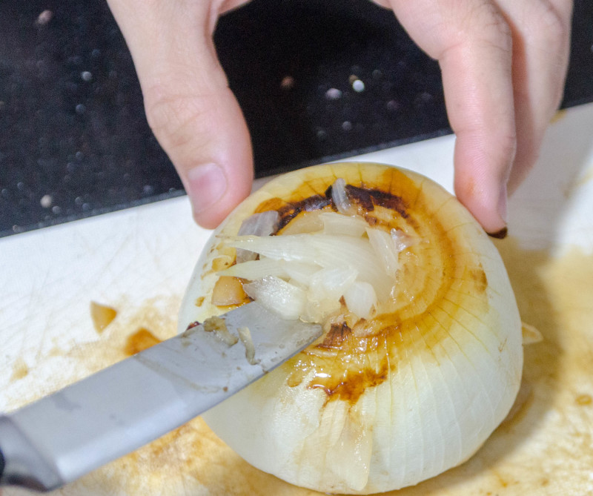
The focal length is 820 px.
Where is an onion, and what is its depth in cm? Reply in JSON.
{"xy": [369, 345], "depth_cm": 21.3}
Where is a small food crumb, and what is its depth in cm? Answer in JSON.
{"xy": [247, 345], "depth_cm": 20.6}
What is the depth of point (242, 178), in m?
0.27
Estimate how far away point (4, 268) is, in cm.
30.7
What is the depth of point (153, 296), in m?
0.30
